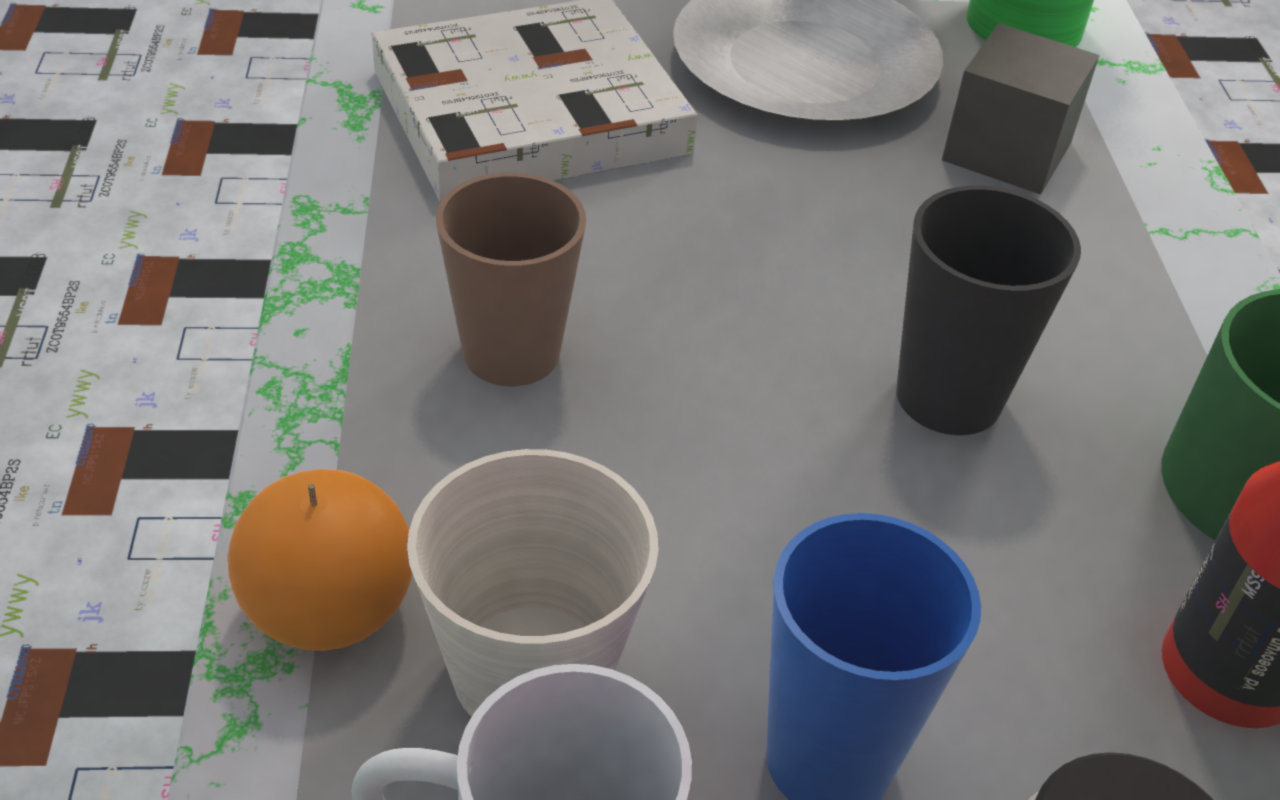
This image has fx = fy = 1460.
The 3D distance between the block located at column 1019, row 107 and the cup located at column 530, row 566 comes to 0.398 m.
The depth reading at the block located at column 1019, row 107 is 0.791 m.
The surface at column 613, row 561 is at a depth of 0.555 m.
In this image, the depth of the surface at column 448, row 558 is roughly 0.548 m.
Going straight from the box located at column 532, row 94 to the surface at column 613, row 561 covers 0.347 m.
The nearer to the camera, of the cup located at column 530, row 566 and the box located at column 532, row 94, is the cup.
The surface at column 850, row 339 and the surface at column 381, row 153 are 0.282 m apart.
